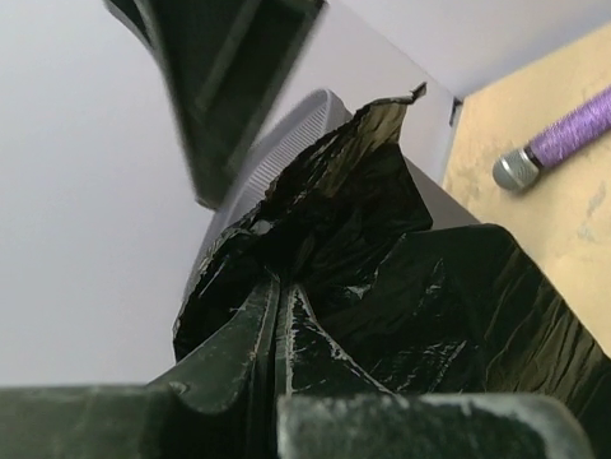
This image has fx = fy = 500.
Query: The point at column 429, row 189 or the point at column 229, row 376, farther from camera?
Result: point at column 429, row 189
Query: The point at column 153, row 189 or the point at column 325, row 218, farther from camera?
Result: point at column 153, row 189
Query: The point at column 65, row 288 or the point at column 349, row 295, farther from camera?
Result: point at column 65, row 288
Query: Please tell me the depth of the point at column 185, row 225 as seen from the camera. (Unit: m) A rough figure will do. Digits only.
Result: 0.62
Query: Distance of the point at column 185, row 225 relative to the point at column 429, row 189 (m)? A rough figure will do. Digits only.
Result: 0.30
